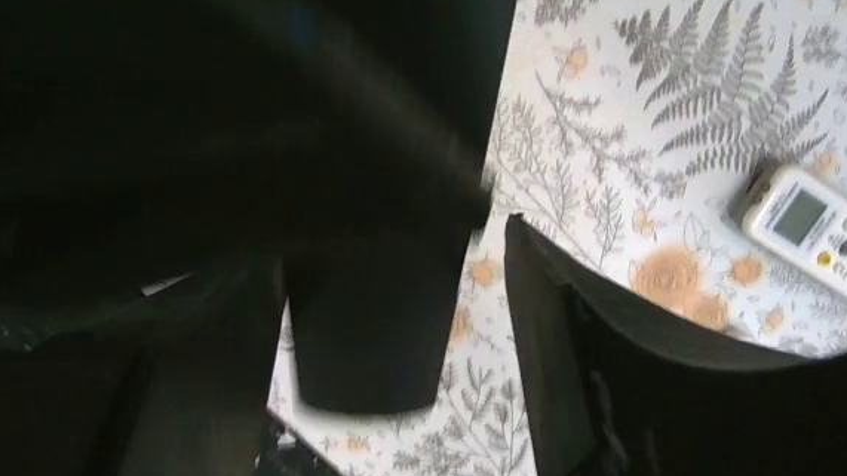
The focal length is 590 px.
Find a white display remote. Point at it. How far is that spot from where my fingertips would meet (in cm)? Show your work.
Where the fingertips would meet: at (397, 232), depth: about 14.9 cm
White display remote: at (789, 211), depth: about 33.7 cm
Ahead = object depth - fingertip depth = 33.7 - 14.9 = 18.8 cm
Right of the fingertips: about 22.8 cm
Down from the fingertips: about 1.2 cm
Total distance = sqrt(ahead^2 + right^2 + down^2) = sqrt(18.8^2 + 22.8^2 + 1.2^2) = 29.6 cm
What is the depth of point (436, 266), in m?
0.119
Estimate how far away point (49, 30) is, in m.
0.065
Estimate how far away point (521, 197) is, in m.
0.338
